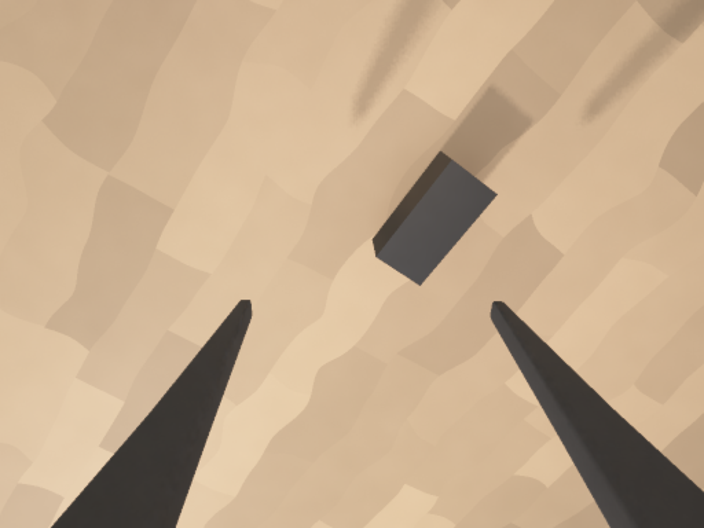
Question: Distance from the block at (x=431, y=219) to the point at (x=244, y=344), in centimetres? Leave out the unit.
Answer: 10.5

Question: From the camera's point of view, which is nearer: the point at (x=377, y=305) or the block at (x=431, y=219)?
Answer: block at (x=431, y=219)

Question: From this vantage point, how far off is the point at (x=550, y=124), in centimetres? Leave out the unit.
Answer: 16.6

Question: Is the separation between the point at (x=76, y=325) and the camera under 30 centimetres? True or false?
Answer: true

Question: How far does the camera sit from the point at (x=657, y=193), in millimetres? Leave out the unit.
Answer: 178

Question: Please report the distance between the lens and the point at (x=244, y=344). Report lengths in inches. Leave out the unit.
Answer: 7.9

